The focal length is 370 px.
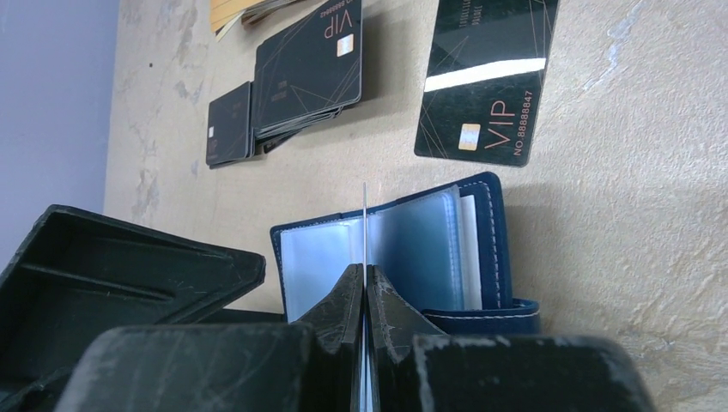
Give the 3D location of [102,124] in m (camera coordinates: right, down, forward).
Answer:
(-0.456, -0.147, 0.626)

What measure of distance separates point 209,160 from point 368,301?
0.263 metres

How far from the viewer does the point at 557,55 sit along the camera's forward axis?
0.135 metres

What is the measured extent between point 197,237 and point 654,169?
33.6 cm

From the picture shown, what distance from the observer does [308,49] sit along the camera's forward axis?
196 mm

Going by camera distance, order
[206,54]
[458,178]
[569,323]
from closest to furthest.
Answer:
[569,323]
[458,178]
[206,54]

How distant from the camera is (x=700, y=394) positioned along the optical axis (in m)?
0.105

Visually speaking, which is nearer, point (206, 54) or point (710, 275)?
point (710, 275)

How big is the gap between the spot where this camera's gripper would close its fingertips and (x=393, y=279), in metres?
0.023

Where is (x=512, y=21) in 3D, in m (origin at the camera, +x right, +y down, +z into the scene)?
(0.056, -0.075, 0.147)

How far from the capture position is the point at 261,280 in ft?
0.507

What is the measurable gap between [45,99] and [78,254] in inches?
24.00

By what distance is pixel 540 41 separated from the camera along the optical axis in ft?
0.456

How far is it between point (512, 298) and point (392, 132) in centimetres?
9.7

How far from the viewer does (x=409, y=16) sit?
0.182 metres

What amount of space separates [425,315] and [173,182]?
1.099 feet

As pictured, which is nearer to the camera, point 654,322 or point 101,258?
point 654,322

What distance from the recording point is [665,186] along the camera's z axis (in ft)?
0.369

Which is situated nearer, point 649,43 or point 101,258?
point 649,43

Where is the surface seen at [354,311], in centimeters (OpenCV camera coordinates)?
(-0.4, 2.5, 9.3)

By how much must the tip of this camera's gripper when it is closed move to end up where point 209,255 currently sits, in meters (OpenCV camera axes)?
(-0.064, -0.008, 0.004)

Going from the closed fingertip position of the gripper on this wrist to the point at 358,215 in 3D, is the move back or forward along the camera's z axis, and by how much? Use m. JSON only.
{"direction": "forward", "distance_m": 0.042}

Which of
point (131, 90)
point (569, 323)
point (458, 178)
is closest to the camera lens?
point (569, 323)

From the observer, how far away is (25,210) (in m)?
0.567

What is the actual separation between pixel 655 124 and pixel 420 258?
0.092 metres

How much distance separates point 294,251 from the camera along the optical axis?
21.8 cm

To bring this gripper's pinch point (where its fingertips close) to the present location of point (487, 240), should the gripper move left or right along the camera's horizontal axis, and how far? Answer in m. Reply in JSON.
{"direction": "right", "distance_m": 0.043}
